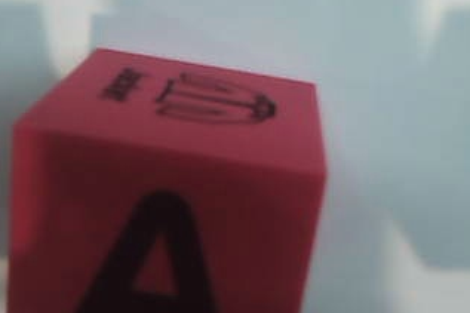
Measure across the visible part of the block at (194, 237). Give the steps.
True size ≈ 5.0 cm
Endpoints: (11, 208), (308, 256)
Size in the image = √((308 - 11)² + (256 - 208)²) = 301 px
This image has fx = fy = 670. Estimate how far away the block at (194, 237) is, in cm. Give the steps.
Distance from the camera = focal length × true size / size in the image = 670 × 5.0 / 301 = 11.1 cm
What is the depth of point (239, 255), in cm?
11.2
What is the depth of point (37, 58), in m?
0.157
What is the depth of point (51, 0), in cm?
15.3
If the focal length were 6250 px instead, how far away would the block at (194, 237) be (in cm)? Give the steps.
Distance from the camera = focal length × true size / size in the image = 6250 × 5.0 / 301 = 103.8 cm
